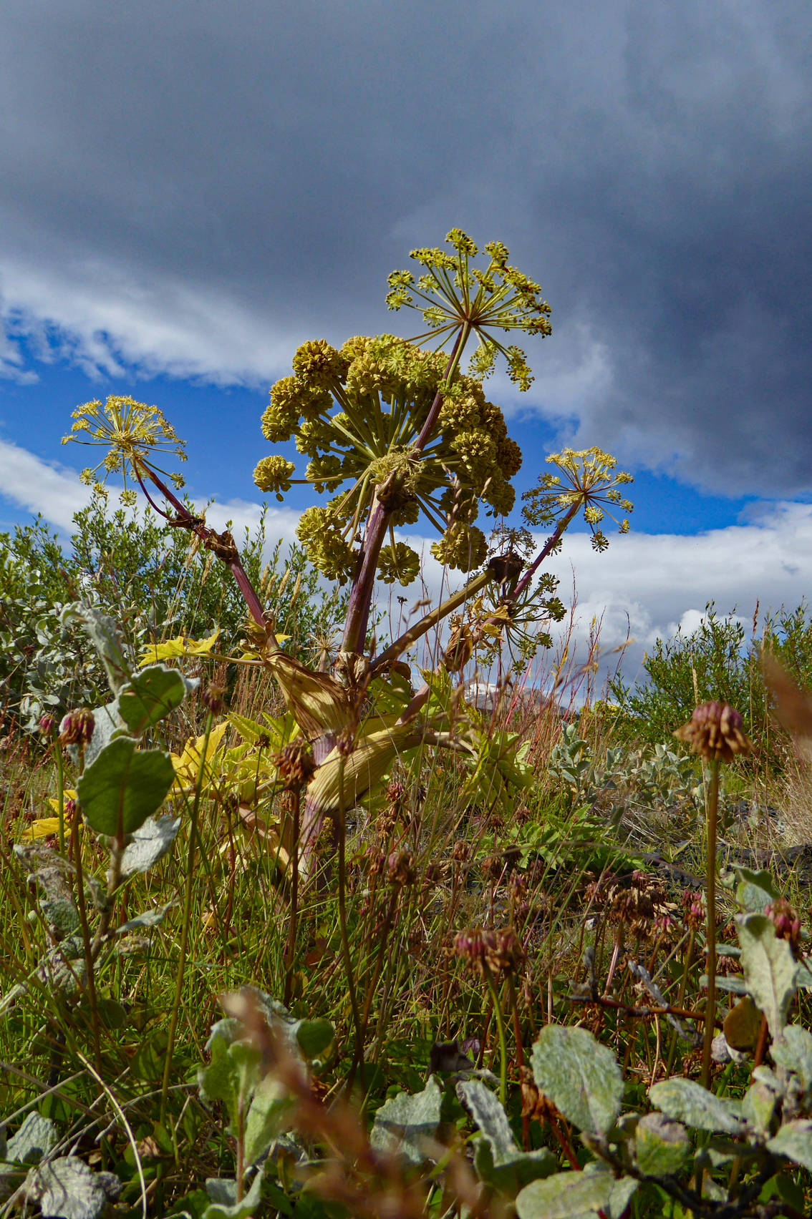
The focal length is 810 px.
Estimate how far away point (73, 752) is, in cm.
29.3
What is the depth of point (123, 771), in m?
0.258
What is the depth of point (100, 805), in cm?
25.9
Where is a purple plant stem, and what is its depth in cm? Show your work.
Pixel: (382, 524)
Edges: (341, 649), (463, 327)
Apparent span = sqrt((463 - 341)^2 + (649 - 327)^2) = 344 px
Actual span: about 23.1 cm
Depth = focal length * actual span / apparent span = 810 * 23.1 / 344 = 54.4 cm
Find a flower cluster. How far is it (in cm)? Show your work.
Pixel: (384, 451)
Edges: (278, 380), (501, 514)
Apparent span = sqrt((501 - 278)^2 + (514 - 380)^2) = 260 px
Actual span: about 18.6 cm
Depth = focal length * actual span / apparent span = 810 * 18.6 / 260 = 57.9 cm
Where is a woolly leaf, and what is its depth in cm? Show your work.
Pixel: (767, 969)
Edges: (753, 914), (779, 1040)
Apparent span = sqrt((779 - 753)^2 + (1040 - 914)^2) = 129 px
Actual span: about 3.6 cm
Depth = focal length * actual span / apparent span = 810 * 3.6 / 129 = 22.6 cm
